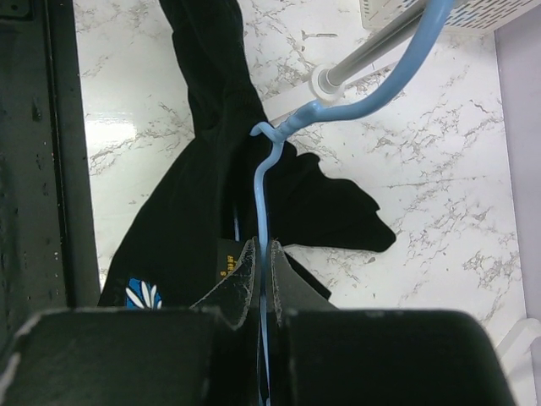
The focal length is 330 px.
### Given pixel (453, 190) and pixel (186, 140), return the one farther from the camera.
pixel (453, 190)

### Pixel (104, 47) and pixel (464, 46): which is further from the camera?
pixel (464, 46)

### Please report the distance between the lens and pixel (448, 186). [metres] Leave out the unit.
0.568

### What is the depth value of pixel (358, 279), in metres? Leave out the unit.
0.507

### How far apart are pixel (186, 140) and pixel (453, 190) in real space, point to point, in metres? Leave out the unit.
0.455

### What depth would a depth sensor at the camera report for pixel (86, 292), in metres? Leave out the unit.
0.401

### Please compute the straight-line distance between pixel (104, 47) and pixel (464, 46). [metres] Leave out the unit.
0.598

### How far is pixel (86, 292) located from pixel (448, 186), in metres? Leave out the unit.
0.576

